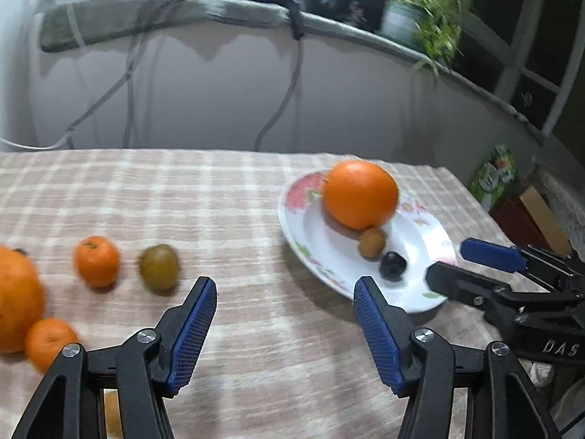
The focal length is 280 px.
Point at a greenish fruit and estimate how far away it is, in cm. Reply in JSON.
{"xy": [158, 266], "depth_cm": 16.6}
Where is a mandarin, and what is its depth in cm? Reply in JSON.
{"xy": [97, 261], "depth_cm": 15.1}
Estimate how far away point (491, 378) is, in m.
0.05
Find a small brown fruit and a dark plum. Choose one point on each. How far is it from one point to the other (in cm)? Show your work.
Small brown fruit: pixel (372, 242), depth ~ 23.5 cm
Dark plum: pixel (393, 265), depth ~ 22.0 cm
Offset across the image ~ 2.4 cm
Depth offset = 23.5 - 22.0 = 1.5 cm
Total distance = sqrt(offset across the image**2 + depth offset**2) = sqrt(2.4**2 + 1.5**2) = 2.8 cm
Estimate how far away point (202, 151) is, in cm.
33.3
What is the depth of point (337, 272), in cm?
21.2
